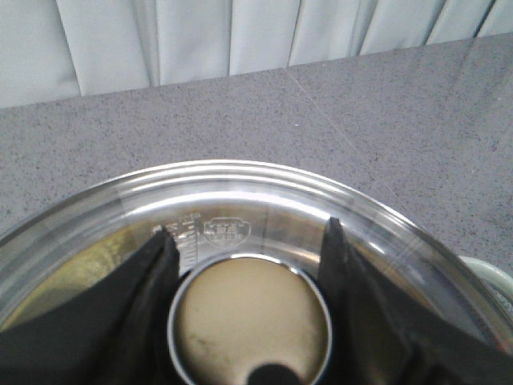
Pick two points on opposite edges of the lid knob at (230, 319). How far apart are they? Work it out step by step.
Physical span ≈ 4.0 cm
Opposite edges: (168, 319), (330, 319)
Span in pixels = 330 - 168 = 162 px
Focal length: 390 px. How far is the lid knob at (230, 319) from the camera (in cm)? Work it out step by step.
Distance = focal length × physical span / span in pixels = 390 × 4.0 / 162 = 9.6 cm
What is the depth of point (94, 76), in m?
0.47
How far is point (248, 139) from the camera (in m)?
0.45
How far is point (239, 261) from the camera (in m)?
0.11
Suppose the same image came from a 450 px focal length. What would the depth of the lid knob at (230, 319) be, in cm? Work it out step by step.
Distance = focal length × physical span / span in pixels = 450 × 4.0 / 162 = 11.1 cm
